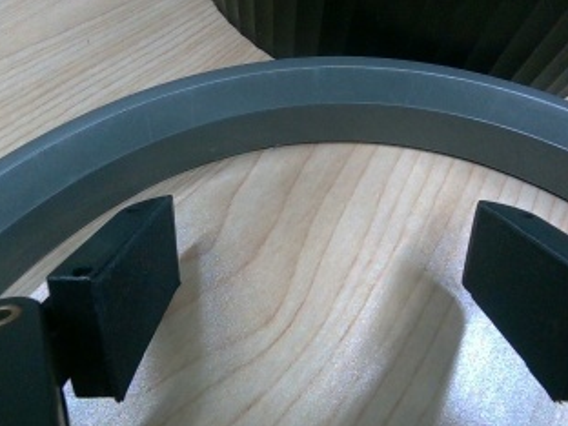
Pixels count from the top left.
<question>If I'm looking through this camera, how far away is the spot at column 507, row 172? In centimeters, please. Digits only.</question>
<answer>12.3</answer>
<question>How far is the spot at column 182, row 355 from me, looking through this camera? In centimeters, please. Digits only.</question>
<answer>9.4</answer>
<question>How far is the spot at column 299, row 272 from me, looking through this camera? In centimeters, please. Digits only.</question>
<answer>10.6</answer>
<question>What's the as-the-crow-flies distance from the spot at column 507, row 172 to the spot at column 299, row 272? In centimeters, please. Digits only.</question>
<answer>7.4</answer>
<question>please estimate depth for the spot at column 4, row 250
In centimeters, please. Digits only.</question>
<answer>9.1</answer>
<question>How far do you reckon the spot at column 182, row 355 is from the spot at column 50, row 175? In centimeters, please. Digits only.</question>
<answer>5.2</answer>
<question>Verify: the spot at column 50, row 175 has smaller depth from the camera than the spot at column 232, row 30.</question>
<answer>yes</answer>
<question>Can you tell if the spot at column 319, row 81 is more than 20 cm away from the camera?</question>
<answer>no</answer>
